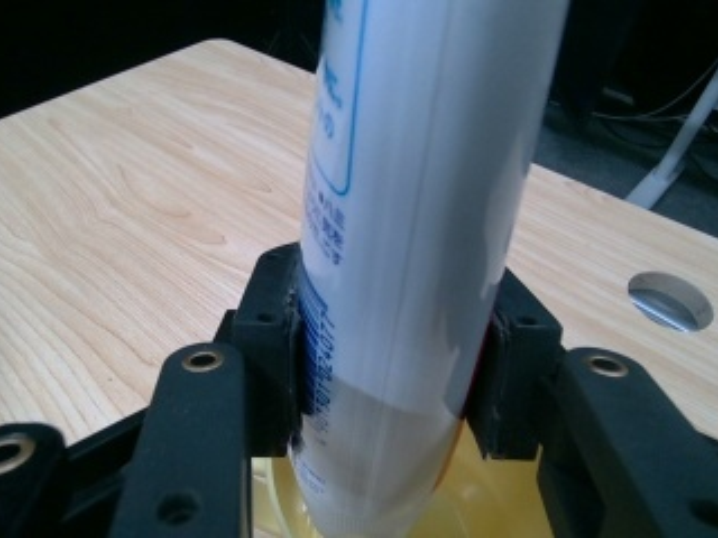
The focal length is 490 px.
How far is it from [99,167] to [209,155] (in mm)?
91

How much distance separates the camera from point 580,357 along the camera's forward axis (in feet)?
0.244

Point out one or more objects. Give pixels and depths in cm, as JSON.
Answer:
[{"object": "white tube", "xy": [416, 225], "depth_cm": 5.9}]

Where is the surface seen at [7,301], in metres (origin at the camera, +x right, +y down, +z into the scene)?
(-0.224, 0.021, 0.298)

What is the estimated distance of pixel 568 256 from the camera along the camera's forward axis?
344 mm

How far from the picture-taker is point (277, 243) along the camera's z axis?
0.343m

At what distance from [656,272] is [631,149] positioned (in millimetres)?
1581

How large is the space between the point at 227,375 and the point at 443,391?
0.033 m

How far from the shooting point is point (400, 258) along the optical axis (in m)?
0.062

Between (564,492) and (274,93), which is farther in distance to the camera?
(274,93)

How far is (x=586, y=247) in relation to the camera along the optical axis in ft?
1.154

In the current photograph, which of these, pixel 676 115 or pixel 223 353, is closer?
pixel 223 353

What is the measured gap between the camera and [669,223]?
374mm

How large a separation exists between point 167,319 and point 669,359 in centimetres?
29.8

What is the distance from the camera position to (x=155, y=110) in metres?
0.463

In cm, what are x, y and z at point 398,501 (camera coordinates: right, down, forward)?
(0.7, 4.3, 9.0)

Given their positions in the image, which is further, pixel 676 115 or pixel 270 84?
pixel 676 115

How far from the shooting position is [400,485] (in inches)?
3.44
